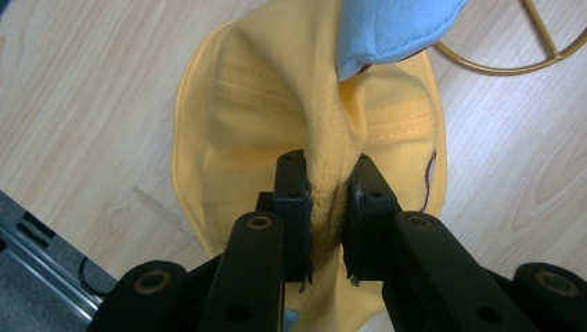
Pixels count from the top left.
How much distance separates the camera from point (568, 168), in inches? Maybe 9.6 inches.
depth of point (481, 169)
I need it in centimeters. That's 25.0 centimeters.
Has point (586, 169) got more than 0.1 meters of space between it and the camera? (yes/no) Yes.
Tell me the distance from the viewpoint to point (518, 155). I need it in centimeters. About 24.8 centimeters from the camera.
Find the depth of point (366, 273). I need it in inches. 3.3 inches from the camera.
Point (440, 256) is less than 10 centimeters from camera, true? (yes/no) Yes.
